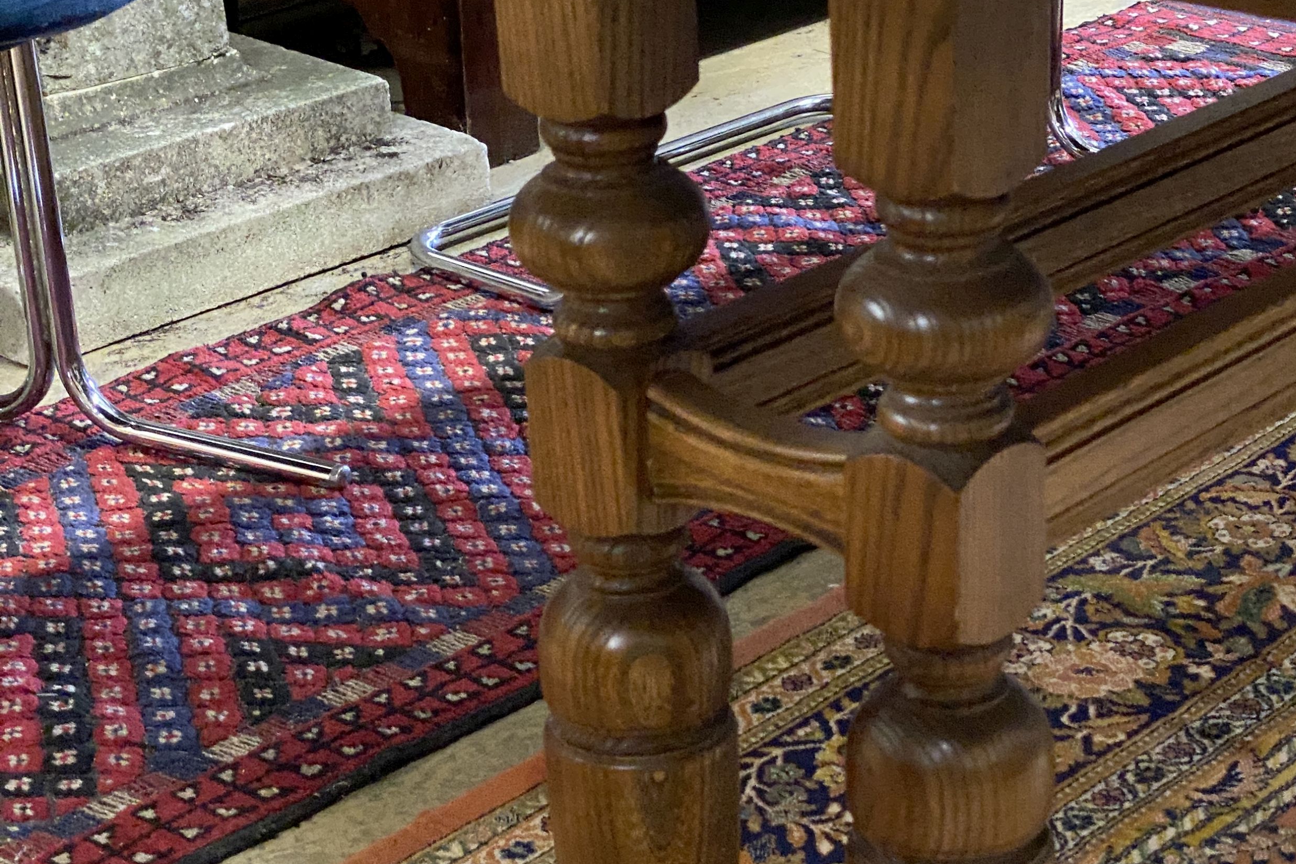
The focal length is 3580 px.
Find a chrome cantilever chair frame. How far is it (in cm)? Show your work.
Location: (705, 151)
Edges: (416, 258), (1063, 63)
Size in the image = √((1063 - 416)² + (258 - 63)²) = 676 px
Real size ≈ 56.2 cm
Depth = focal length · real size / size in the image = 3580 · 56.2 / 676 = 297.6 cm
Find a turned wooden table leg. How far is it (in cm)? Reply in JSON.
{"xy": [946, 639], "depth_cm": 159.7}
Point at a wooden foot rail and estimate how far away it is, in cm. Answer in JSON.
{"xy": [1124, 203], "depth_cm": 196.6}
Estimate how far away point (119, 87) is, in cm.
299.3
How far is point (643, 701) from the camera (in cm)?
170.5
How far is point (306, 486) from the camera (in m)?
2.52
